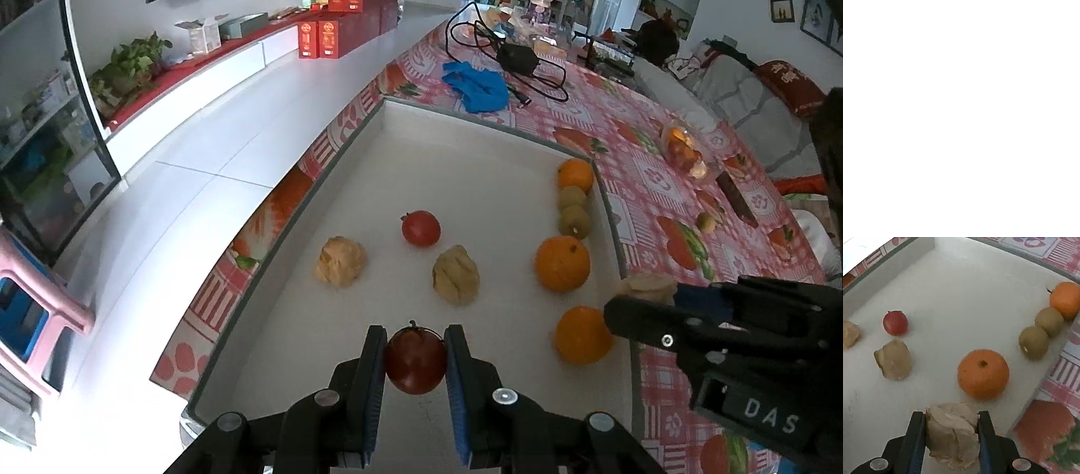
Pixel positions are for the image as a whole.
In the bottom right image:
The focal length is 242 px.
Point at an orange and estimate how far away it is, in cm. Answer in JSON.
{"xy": [983, 375], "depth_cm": 16.3}
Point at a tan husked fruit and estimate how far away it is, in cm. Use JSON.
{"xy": [952, 437], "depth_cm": 10.4}
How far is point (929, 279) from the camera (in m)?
0.27
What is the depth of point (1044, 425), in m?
0.17
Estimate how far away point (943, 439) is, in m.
0.11
